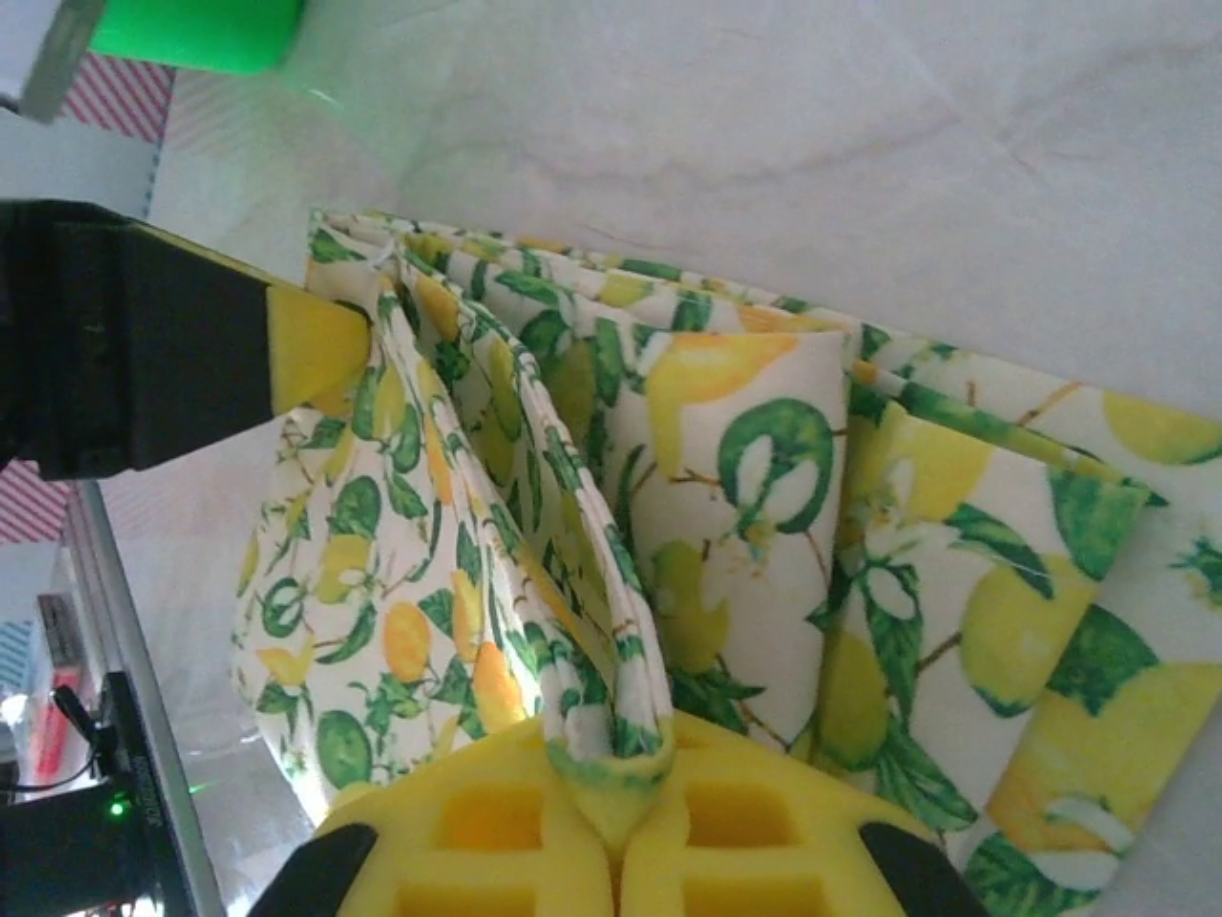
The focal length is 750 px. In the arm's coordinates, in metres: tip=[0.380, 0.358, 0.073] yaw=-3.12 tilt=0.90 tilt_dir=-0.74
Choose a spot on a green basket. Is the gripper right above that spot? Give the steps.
Green basket: at (231, 37)
Spot straight below the gripper: (732, 709)
Gap right in the picture ≈ -0.228 m
Gap up in the picture ≈ 0.228 m
Picture right, in the arm's axes = (cos(yaw), sin(yaw)) = (cos(-3.12), sin(-3.12)) = (-1.000, -0.022)
Picture up, in the arm's axes = (-sin(yaw), cos(yaw)) = (0.022, -1.000)
Move = gap right × picture right + gap up × picture up = -0.228 × (-1.000, -0.022) + 0.228 × (0.022, -1.000) = (0.233, -0.223) m
Target = tip + move = (0.380, 0.358) + (0.233, -0.223) = (0.613, 0.135) m
Distance to move = √(0.233² + (-0.223)²) = 0.323 m
Lined up (within 0.02 m)? 0.323 ≥ 0.02, so no
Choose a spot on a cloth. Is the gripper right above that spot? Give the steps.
Cloth: at (631, 428)
Spot straight below the gripper: (732, 709)
Gap right in the picture ≈ -0.017 m
Gap up in the picture ≈ 0.044 m
Picture right, in the arm's axes = (cos(yaw), sin(yaw)) = (cos(-3.12), sin(-3.12)) = (-1.000, -0.022)
Picture up, in the arm's axes = (-sin(yaw), cos(yaw)) = (0.022, -1.000)
Move = gap right × picture right + gap up × picture up = -0.017 × (-1.000, -0.022) + 0.044 × (0.022, -1.000) = (0.018, -0.044) m
Target = tip + move = (0.380, 0.358) + (0.018, -0.044) = (0.398, 0.314) m
Distance to move = √(0.018² + (-0.044)²) = 0.048 m
Lined up (within 0.02 m)? 0.048 ≥ 0.02, so no
